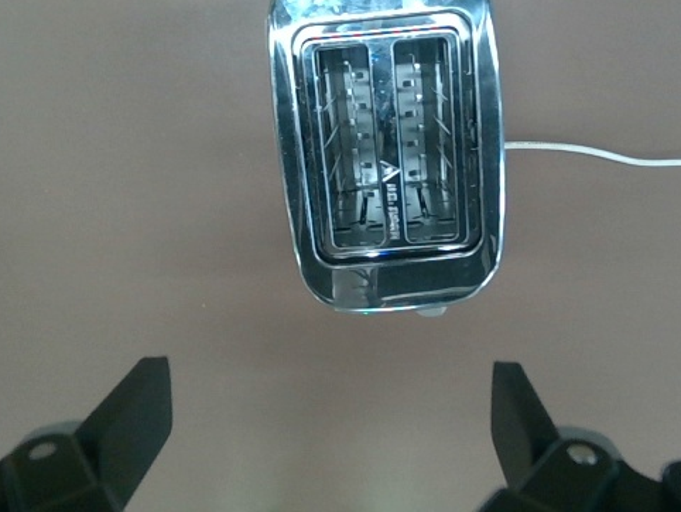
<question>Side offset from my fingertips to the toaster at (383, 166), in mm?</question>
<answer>Right: 21mm</answer>
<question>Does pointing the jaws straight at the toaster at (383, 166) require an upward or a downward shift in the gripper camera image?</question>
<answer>Up</answer>
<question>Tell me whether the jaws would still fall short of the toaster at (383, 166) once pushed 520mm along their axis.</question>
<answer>No</answer>
